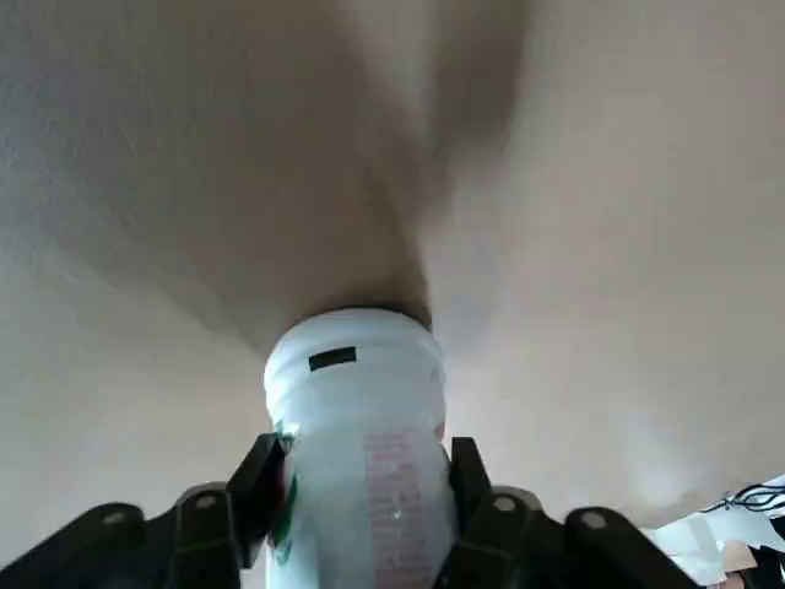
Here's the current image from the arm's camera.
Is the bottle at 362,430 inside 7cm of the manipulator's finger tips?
Yep.

